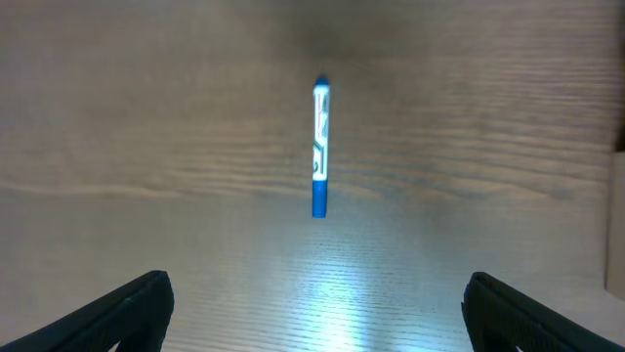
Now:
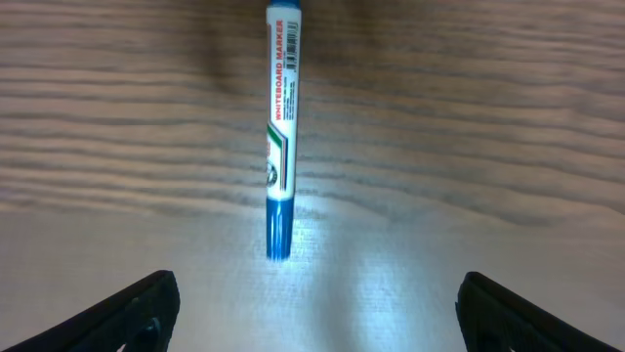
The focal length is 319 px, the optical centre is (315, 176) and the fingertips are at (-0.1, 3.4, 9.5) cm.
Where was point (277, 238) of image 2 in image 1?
[318, 206]
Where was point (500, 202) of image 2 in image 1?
[449, 184]
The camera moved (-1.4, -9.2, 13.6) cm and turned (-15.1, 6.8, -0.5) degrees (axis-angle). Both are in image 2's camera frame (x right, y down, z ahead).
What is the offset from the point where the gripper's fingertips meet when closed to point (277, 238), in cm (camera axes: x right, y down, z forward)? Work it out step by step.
In image 1: (318, 206)
Lens distortion: small
Without the rotation = (318, 206) rotated by (15.1, -6.8, 0.5) degrees = (280, 121)
Shift in y = 121 - 238 = -117 px
Pixels from centre = 121 - 176 = -55 px
Depth = (focal length * move down - pixels from centre * move ahead) / shift = (319 * (-9.2) - (-55) * 13.6) / (-117) = (-2934.8 - (-748)) / (-117) = -2186.8 / (-117) = 18.7 cm
Right of the camera = (x - centre x) * depth / focal length = (277 - 315) * 18.7 / 319 = -2.2 cm
Down from the camera = (y - centre y) * depth / focal length = (238 - 176) * 18.7 / 319 = 3.6 cm
Offset = (right, down, depth) - fingertips = (-2.2, 3.6, 18.7) - (-0.1, 3.4, 9.5) = (-2.1, 0.2, 9.2) cm
If I closed now, would that point be between the fingertips? no
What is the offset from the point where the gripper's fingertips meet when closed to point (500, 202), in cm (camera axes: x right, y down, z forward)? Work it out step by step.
In image 1: (449, 184)
Lens distortion: small
Without the rotation = (449, 184) rotated by (15.1, -6.8, 0.5) degrees = (410, 101)
Shift in y = 101 - 202 = -101 px
Pixels from centre = 101 - 176 = -75 px
Depth = (focal length * move down - pixels from centre * move ahead) / shift = (319 * (-9.2) - (-75) * 13.6) / (-101) = (-2934.8 - (-1020)) / (-101) = -1914.8 / (-101) = 19.0 cm
Right of the camera ≈ 11.2 cm
Down from the camera ≈ 1.6 cm
Offset = (right, down, depth) - fingertips = (11.2, 1.6, 19.0) - (-0.1, 3.4, 9.5) = (11.3, -1.8, 9.5) cm
If I closed now, would that point be between the fingertips? no
